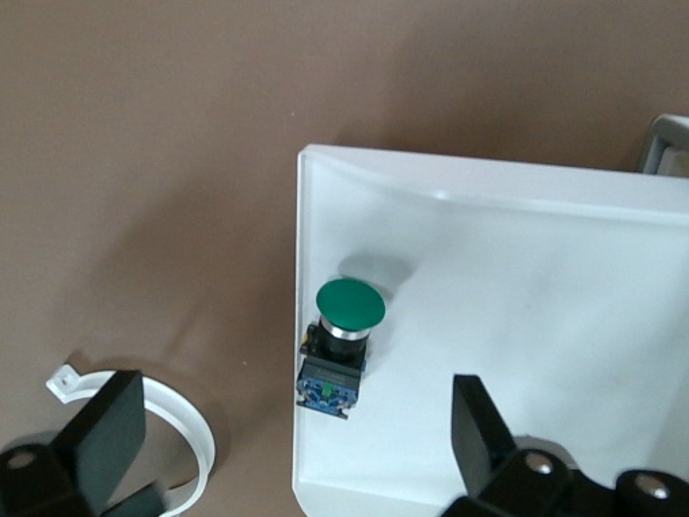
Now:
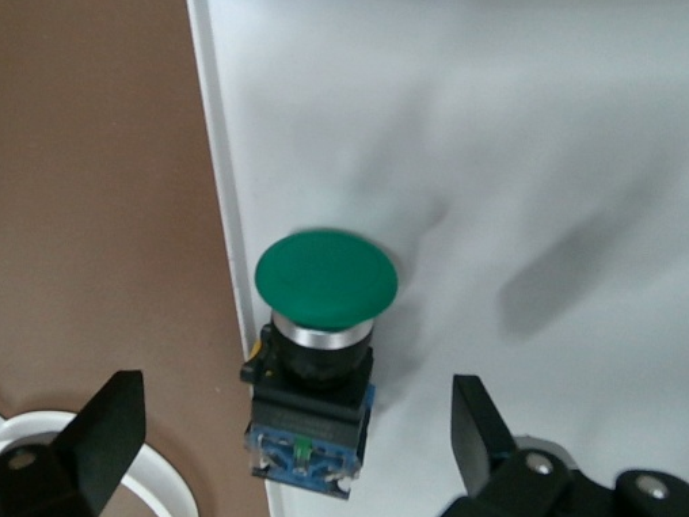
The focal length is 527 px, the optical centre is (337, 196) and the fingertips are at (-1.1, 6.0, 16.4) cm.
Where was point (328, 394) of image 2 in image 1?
[345, 362]
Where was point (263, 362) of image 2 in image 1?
[310, 344]
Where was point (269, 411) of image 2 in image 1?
[312, 369]
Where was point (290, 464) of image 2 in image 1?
[319, 399]
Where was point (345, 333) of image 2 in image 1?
[357, 332]
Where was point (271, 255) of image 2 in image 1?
[325, 290]
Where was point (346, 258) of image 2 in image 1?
[362, 295]
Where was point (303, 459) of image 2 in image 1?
[326, 396]
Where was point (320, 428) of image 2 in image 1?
[339, 379]
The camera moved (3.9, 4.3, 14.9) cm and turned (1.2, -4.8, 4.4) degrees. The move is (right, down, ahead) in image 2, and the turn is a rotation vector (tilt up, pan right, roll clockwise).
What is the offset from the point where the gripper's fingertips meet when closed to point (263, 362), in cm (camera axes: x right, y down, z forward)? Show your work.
In image 1: (310, 344)
Lens distortion: small
Without the rotation = (310, 344) rotated by (-1.2, 4.8, -4.4) degrees = (366, 356)
Disparity in x = 366 - 263 = 103 px
Pixels from centre = 366 - 337 = 29 px
Depth = (focal length · move right - pixels from centre · move ahead) / disparity = (527 · 3.9 - 29 · 14.9) / 103 = (2055.3 - 432.1) / 103 = 1623.2 / 103 = 15.8 cm
Right of the camera = (x - centre x) · depth / focal length = (263 - 337) · 15.8 / 527 = -2.2 cm
Down from the camera = (y - centre y) · depth / focal length = (362 - 196) · 15.8 / 527 = 5.0 cm
Offset = (right, down, depth) - fingertips = (-2.2, 5.0, 15.8) - (-1.1, 6.0, 16.4) = (-1.1, -1.0, -0.6) cm
Is that point where the fingertips would close? maybe
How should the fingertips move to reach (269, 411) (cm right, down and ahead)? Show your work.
In image 1: (312, 369)
Lens distortion: small
Without the rotation = (312, 369) rotated by (-1.2, 4.8, -4.4) degrees = (370, 381)
Disparity in x = 370 - 269 = 101 px
Pixels from centre = 370 - 337 = 33 px
Depth = (focal length · move right - pixels from centre · move ahead) / disparity = (527 · 3.9 - 33 · 14.9) / 101 = (2055.3 - 491.7) / 101 = 1563.6 / 101 = 15.5 cm
Right of the camera = (x - centre x) · depth / focal length = (269 - 337) · 15.5 / 527 = -2.0 cm
Down from the camera = (y - centre y) · depth / focal length = (411 - 196) · 15.5 / 527 = 6.3 cm
Offset = (right, down, depth) - fingertips = (-2.0, 6.3, 15.5) - (-1.1, 6.0, 16.4) = (-0.9, 0.3, -0.9) cm
Is that point where the fingertips would close? yes
